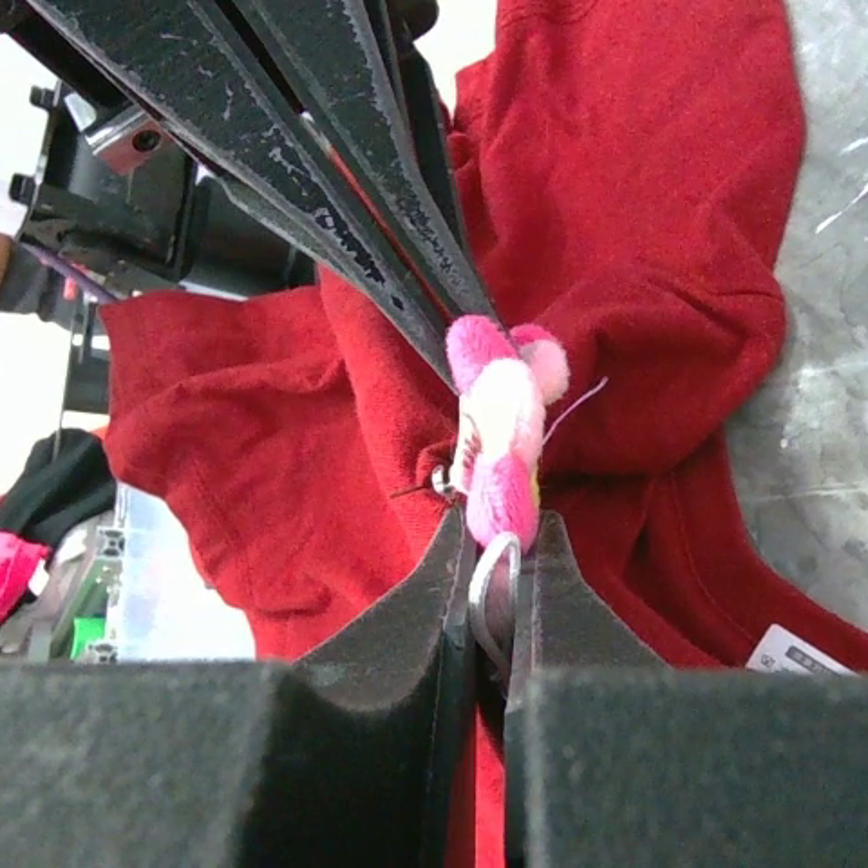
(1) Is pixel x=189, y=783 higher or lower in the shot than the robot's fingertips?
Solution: Lower
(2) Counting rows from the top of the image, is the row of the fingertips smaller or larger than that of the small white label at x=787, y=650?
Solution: Smaller
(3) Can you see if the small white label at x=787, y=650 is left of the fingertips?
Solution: No
